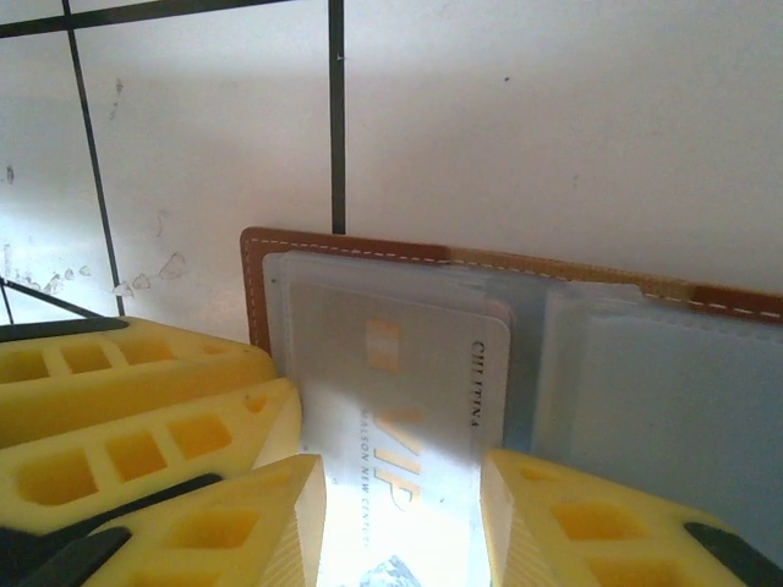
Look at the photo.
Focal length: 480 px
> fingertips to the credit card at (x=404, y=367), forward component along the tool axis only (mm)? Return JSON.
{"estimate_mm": 11}
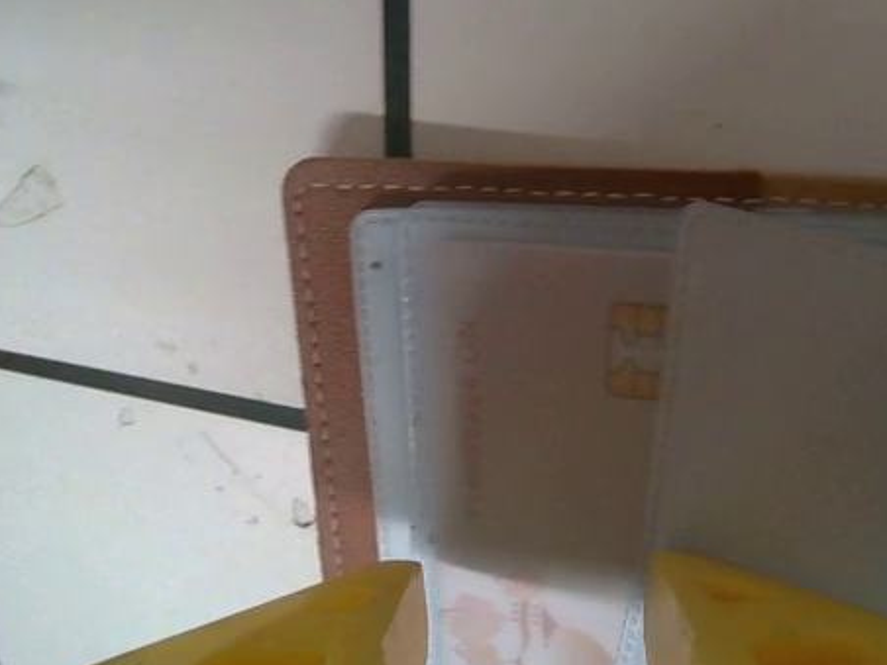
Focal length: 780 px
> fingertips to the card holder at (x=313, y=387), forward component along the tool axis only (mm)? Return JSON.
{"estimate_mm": 23}
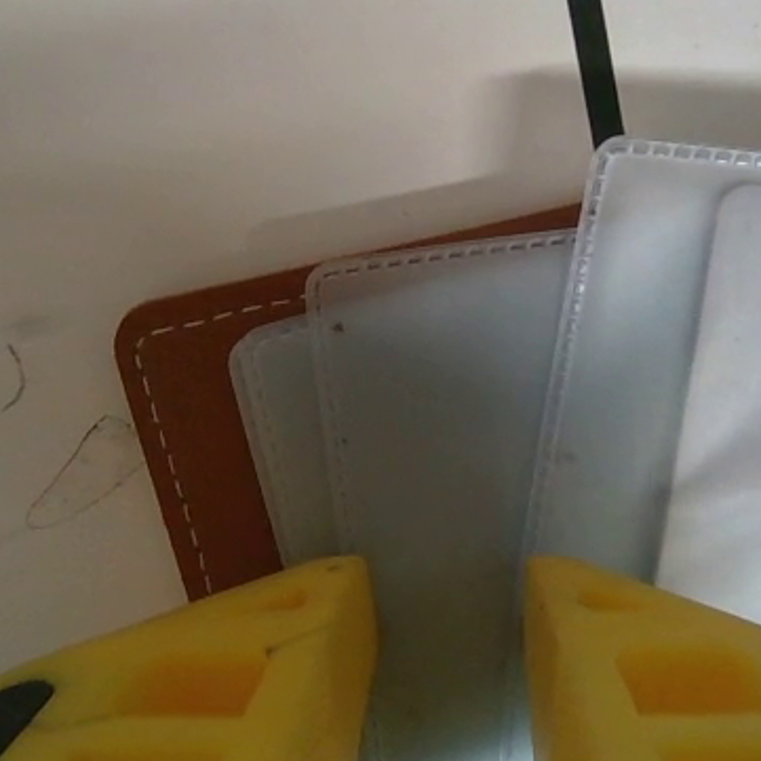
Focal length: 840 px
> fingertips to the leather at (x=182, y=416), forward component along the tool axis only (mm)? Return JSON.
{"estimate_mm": 7}
